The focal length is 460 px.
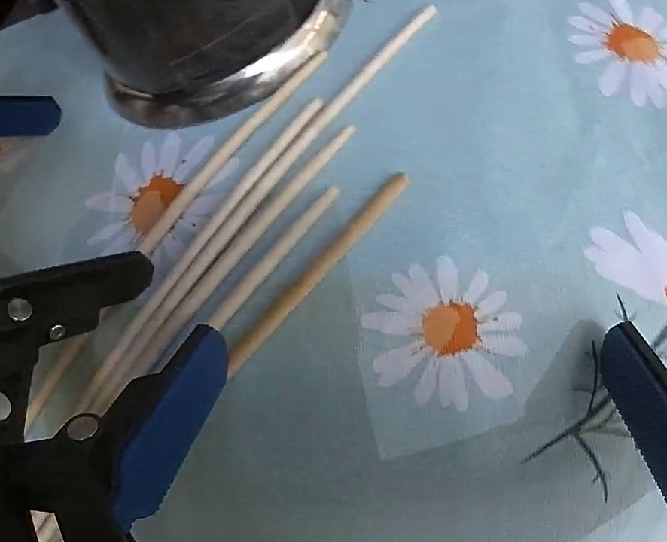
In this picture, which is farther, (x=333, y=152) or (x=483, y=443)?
(x=333, y=152)

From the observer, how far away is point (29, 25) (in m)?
0.23

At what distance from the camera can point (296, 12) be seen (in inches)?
5.78

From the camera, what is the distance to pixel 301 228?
13.9cm

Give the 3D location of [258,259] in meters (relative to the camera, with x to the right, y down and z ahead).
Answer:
(-0.023, -0.003, 0.139)

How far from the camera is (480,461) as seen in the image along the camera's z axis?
0.353 ft

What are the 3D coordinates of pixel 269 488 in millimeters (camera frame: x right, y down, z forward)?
(-19, 60, 117)

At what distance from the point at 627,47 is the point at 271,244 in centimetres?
14.9

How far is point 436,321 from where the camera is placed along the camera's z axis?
122mm

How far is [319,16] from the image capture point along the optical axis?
0.515 ft

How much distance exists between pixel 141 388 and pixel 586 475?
0.11 metres

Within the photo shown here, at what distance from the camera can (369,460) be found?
11.4cm

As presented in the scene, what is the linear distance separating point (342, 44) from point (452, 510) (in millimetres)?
160

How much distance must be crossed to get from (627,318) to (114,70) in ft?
0.64

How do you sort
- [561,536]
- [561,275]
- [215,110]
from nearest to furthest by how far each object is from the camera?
1. [561,536]
2. [561,275]
3. [215,110]

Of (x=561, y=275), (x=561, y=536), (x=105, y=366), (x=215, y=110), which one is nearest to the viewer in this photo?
(x=561, y=536)

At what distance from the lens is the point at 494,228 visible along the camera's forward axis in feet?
0.41

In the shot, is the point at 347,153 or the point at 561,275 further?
the point at 347,153

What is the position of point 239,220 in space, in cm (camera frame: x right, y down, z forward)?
(-3.0, -1.5, 14.4)

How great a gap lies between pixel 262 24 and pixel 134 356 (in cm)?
11.6

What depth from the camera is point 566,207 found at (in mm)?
123

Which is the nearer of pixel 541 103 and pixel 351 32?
pixel 541 103
